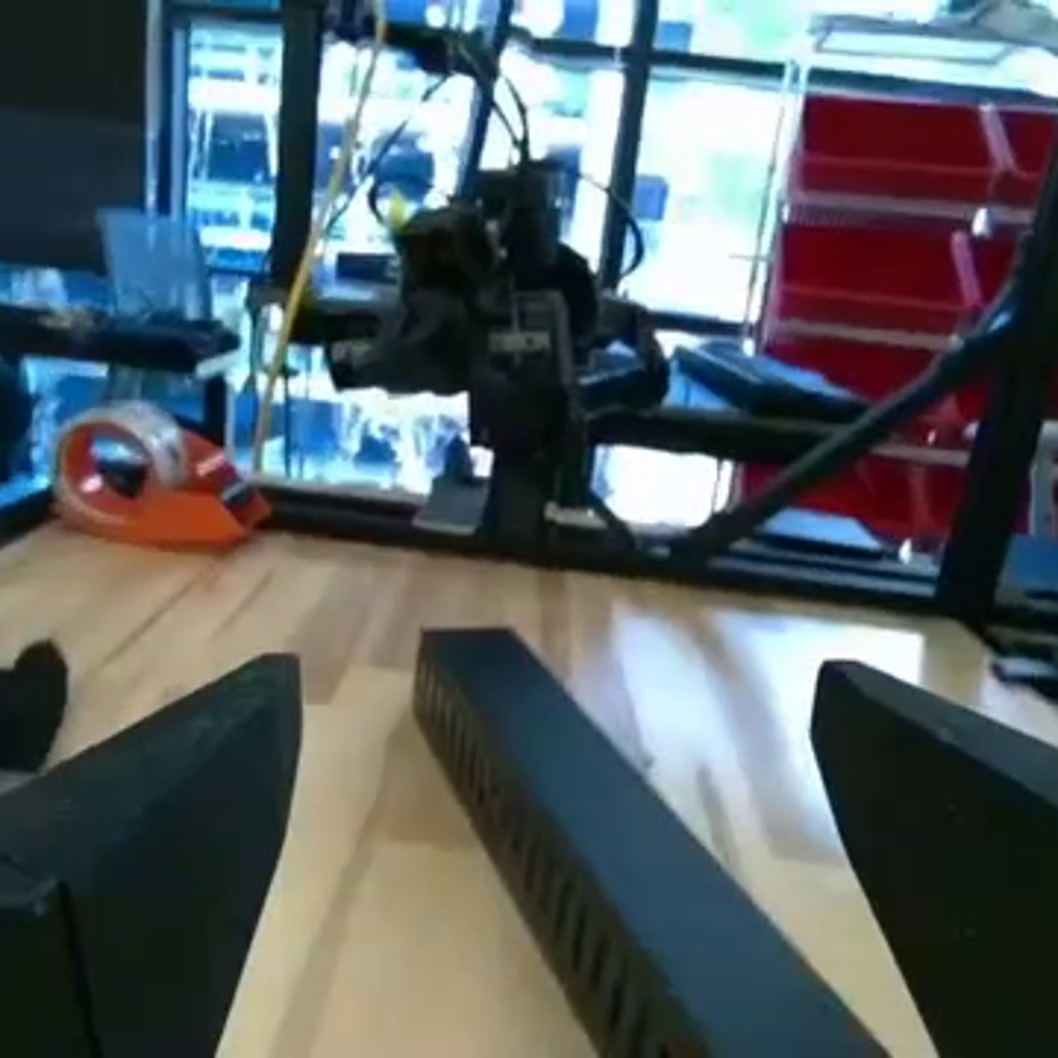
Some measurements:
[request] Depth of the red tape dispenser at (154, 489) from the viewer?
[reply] 699 millimeters
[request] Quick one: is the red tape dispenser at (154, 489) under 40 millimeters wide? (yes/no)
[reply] no
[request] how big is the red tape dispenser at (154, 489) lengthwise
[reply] 146 millimeters
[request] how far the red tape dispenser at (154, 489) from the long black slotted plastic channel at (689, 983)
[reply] 548 millimeters
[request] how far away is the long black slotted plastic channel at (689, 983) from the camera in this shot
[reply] 269 millimeters
